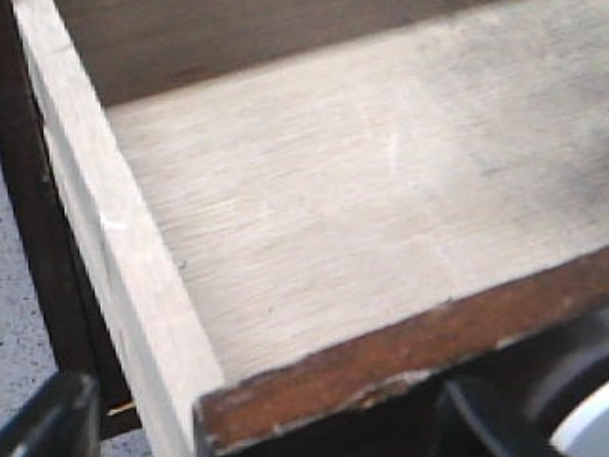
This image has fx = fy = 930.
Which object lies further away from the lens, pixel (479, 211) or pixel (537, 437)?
Pixel (479, 211)

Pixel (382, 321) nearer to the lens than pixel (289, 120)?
Yes

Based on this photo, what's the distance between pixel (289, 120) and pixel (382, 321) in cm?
7.0 cm

